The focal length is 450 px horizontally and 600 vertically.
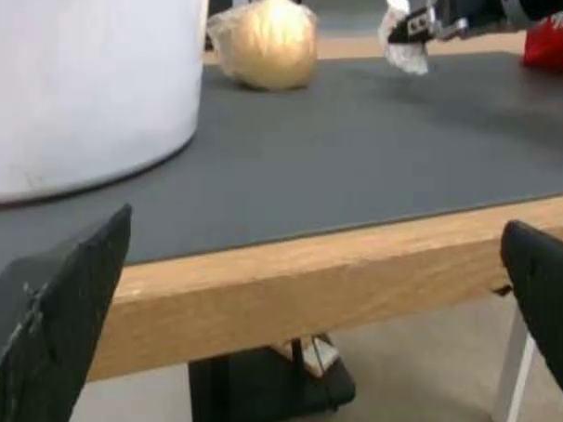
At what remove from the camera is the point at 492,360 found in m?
1.405

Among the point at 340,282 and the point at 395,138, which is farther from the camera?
the point at 395,138

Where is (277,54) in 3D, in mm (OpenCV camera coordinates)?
(-4, -97, 379)

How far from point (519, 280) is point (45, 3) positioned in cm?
17.1

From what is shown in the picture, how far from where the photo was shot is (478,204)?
0.662 feet

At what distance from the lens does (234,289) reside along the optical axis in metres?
0.154

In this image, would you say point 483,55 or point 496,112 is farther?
point 483,55

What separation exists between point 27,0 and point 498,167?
0.738ft

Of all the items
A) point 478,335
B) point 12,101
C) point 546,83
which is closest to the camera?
point 12,101

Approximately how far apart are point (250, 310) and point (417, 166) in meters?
0.124

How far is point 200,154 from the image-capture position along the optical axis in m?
0.252

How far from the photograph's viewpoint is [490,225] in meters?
0.189

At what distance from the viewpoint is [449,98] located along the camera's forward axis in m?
0.382

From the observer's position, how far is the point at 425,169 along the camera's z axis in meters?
0.237

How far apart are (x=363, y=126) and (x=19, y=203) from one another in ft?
0.671

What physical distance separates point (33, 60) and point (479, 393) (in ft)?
4.493

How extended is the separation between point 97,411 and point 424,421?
0.827 metres

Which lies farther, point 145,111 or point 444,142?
point 444,142

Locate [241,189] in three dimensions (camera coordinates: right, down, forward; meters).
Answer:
(-0.019, -0.008, 0.213)

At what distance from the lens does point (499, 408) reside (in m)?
1.194

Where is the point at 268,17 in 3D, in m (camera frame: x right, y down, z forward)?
(-0.011, -0.122, 0.384)

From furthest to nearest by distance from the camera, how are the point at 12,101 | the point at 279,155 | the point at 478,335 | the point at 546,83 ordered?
the point at 478,335 > the point at 546,83 > the point at 279,155 > the point at 12,101

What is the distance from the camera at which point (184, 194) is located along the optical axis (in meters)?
0.206
